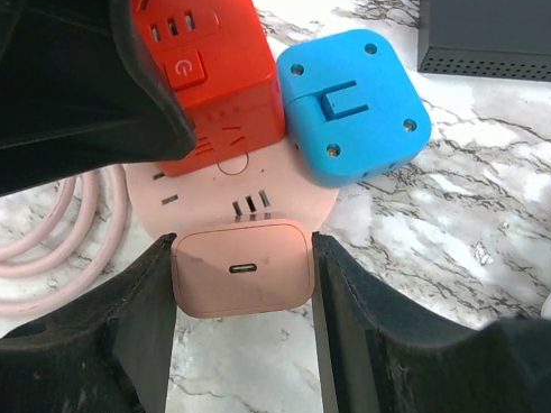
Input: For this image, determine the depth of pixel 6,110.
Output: 9.5 centimeters
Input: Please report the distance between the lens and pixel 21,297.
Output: 22.1 centimeters
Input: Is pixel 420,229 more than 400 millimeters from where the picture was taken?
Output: no
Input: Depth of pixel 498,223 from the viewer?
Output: 21.5 centimeters
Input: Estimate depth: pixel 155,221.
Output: 19.2 centimeters
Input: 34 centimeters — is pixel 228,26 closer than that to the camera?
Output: yes
